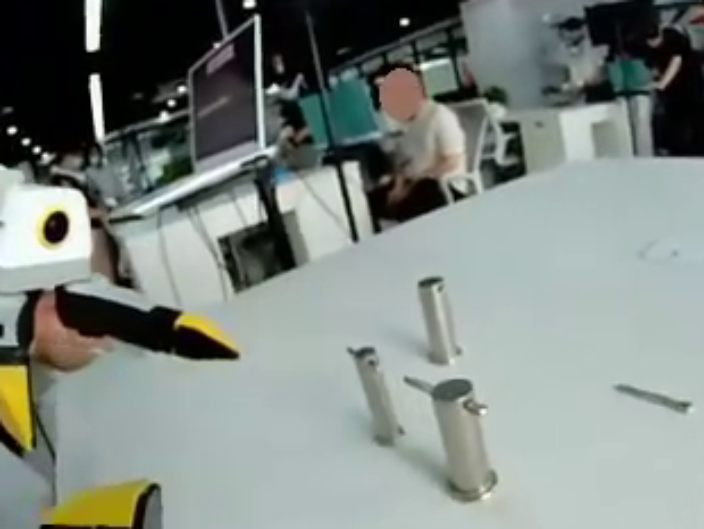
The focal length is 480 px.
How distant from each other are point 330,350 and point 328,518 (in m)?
0.206

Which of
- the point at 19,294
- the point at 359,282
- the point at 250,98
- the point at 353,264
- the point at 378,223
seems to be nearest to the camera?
the point at 19,294

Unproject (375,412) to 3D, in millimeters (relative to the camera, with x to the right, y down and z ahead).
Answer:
(13, 86, 273)

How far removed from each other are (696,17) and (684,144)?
6.003 feet

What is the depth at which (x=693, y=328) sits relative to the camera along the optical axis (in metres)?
0.288

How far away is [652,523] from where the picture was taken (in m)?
0.160

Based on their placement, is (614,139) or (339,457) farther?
(614,139)

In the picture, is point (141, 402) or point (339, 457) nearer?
point (339, 457)

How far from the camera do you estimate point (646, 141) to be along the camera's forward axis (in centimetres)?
340.8

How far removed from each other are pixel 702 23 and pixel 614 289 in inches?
205.44

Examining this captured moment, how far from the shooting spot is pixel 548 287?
0.430 meters

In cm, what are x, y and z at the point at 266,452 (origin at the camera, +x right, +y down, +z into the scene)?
(-5.9, 12.4, 30.1)

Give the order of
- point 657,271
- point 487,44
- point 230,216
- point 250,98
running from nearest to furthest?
1. point 657,271
2. point 250,98
3. point 230,216
4. point 487,44

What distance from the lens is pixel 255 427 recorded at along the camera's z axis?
335mm

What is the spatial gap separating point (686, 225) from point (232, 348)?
1.716 feet

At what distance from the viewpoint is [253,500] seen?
0.841ft

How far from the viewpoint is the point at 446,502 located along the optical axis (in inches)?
8.62

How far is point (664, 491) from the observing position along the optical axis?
173mm

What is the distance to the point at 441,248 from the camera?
2.085ft

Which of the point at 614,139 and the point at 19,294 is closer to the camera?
the point at 19,294

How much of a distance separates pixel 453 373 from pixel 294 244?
6.665 feet

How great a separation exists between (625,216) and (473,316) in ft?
1.050

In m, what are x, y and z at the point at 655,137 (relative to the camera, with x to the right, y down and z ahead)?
(2.529, -1.116, 3.414)
